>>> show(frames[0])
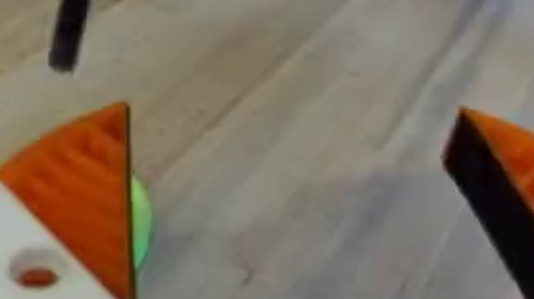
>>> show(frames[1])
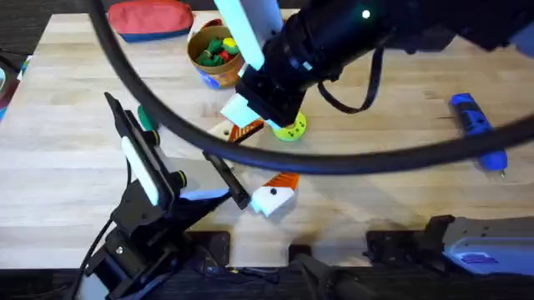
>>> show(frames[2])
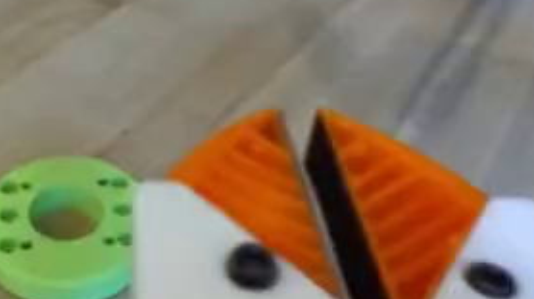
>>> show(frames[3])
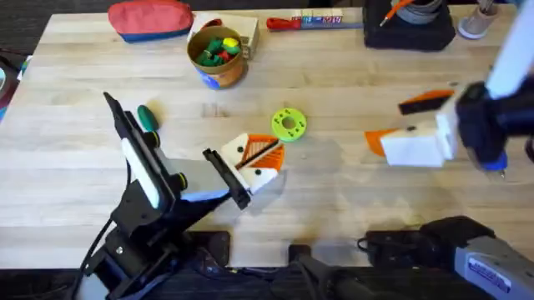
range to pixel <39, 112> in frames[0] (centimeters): 42.1
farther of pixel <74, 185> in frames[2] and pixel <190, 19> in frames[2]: pixel <190, 19> in frames[2]
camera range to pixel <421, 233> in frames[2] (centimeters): 13.2
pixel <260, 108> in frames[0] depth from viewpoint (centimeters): 46.5
